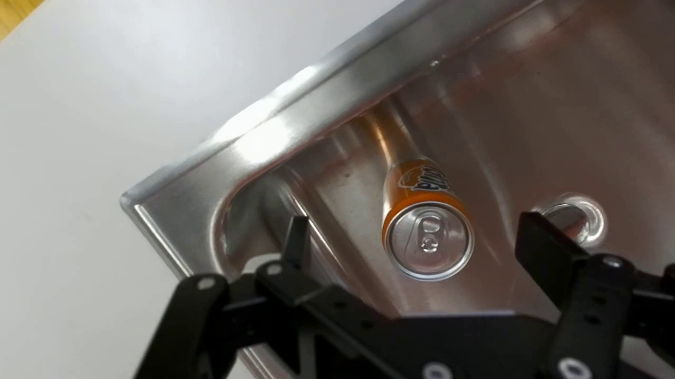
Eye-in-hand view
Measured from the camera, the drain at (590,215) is 331 mm away.
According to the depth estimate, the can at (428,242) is 236 mm from the camera.
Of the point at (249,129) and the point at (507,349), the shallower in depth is the point at (507,349).
